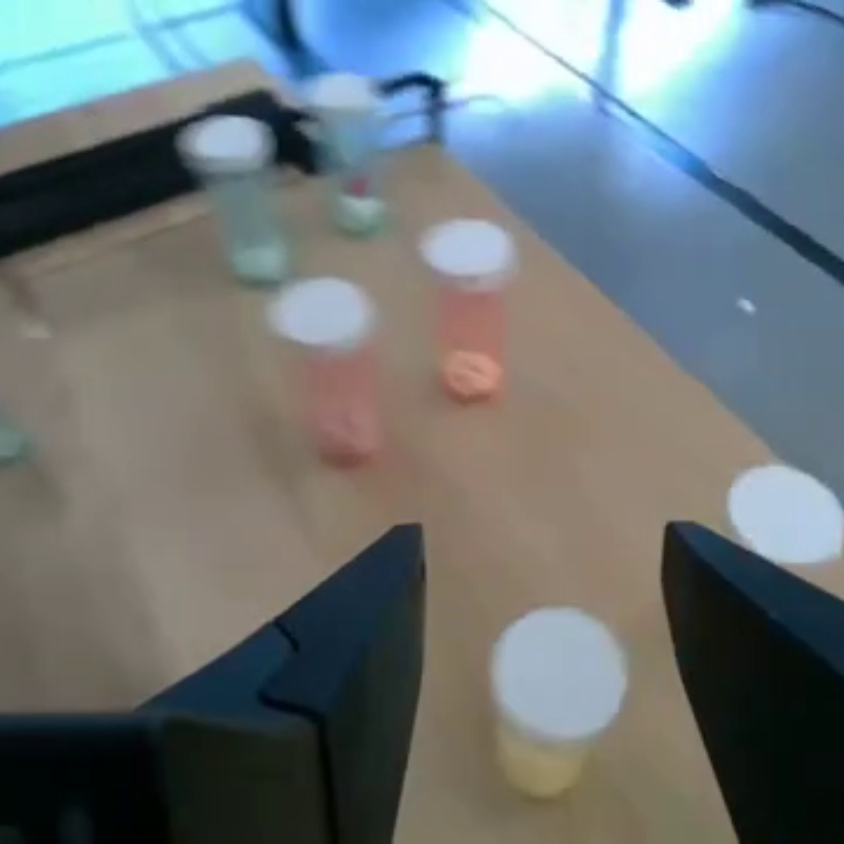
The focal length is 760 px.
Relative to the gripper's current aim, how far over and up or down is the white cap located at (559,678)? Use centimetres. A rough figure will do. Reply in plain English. 0 cm to the right and 4 cm down to line up with the white cap located at (559,678).
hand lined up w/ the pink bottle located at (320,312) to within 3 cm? no
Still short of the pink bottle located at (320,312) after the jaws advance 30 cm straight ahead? no
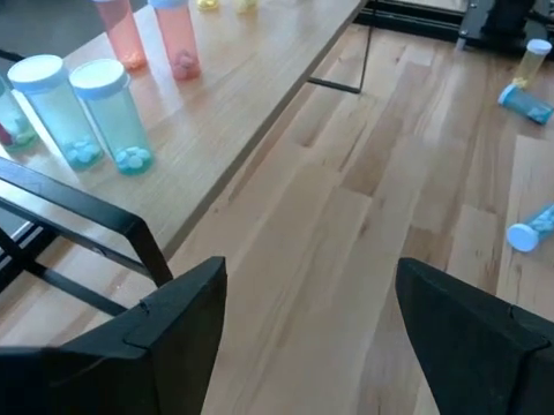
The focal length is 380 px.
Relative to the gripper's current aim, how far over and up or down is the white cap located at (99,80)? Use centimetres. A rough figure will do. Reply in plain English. 10 cm to the left and 5 cm up to line up with the white cap located at (99,80).
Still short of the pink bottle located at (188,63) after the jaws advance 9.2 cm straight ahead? yes
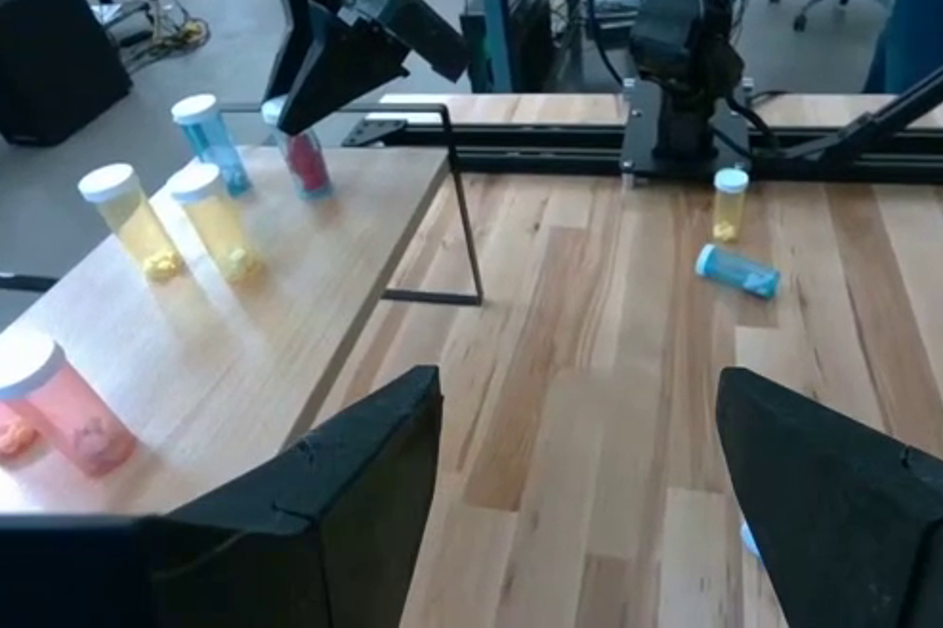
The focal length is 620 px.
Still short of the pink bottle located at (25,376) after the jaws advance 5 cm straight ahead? yes
